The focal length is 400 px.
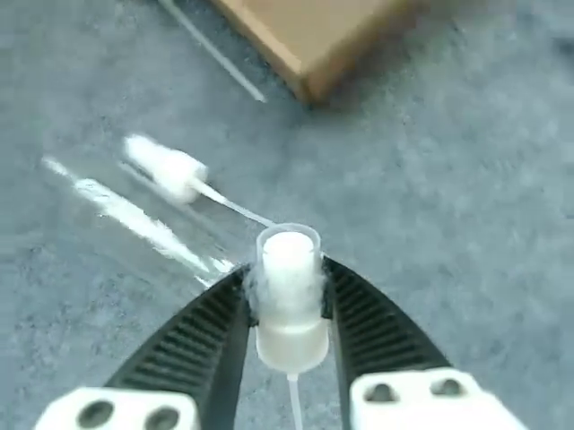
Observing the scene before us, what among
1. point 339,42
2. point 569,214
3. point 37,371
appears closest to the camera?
point 339,42

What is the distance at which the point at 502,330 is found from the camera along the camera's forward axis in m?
0.201

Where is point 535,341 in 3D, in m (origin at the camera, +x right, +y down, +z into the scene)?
(0.122, 0.062, 0.199)

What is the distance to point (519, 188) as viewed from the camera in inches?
7.94

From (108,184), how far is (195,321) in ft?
0.507

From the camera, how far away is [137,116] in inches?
8.91

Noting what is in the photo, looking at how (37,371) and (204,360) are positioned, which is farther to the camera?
(37,371)

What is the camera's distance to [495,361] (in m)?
0.201

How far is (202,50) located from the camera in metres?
0.222

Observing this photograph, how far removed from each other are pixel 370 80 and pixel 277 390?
170 millimetres

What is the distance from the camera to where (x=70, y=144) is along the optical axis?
0.231 m

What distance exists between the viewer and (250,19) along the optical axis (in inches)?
6.95

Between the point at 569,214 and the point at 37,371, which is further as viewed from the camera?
the point at 37,371

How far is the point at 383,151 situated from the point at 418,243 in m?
0.050

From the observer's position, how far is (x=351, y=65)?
0.200 meters

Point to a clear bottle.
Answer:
(135, 219)

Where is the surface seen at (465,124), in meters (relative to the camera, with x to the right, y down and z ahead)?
(0.090, -0.046, 0.205)
